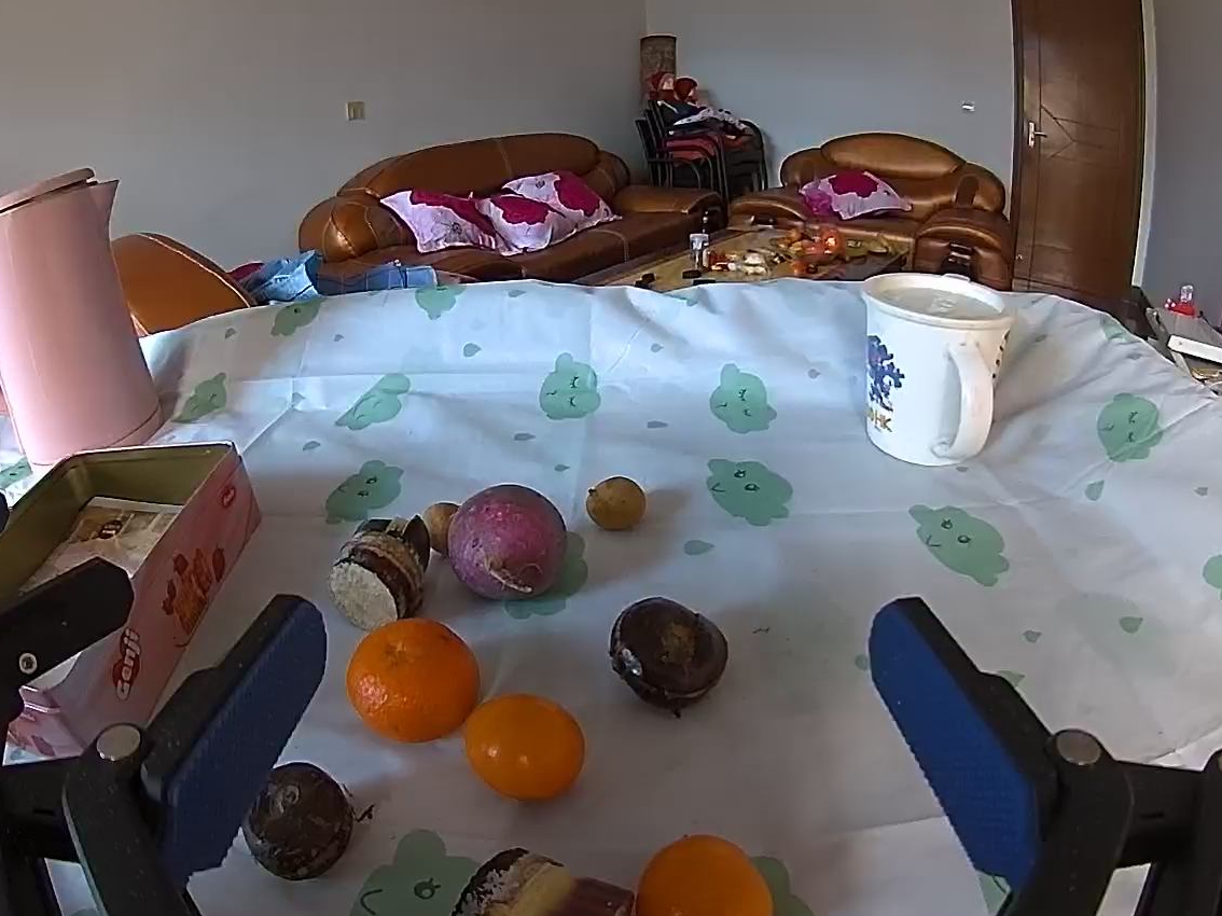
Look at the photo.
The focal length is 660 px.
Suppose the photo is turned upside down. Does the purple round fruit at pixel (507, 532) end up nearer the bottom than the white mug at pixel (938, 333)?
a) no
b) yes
a
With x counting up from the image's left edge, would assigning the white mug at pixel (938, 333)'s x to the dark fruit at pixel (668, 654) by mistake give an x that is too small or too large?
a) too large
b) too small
a
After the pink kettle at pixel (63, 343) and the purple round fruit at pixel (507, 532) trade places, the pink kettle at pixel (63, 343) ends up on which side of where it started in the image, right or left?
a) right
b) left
a
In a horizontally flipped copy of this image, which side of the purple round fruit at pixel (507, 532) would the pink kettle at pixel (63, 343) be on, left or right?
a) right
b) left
a
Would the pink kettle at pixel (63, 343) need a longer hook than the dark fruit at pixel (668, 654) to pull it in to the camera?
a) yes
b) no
a
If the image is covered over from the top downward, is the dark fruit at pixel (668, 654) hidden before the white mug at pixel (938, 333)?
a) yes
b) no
b
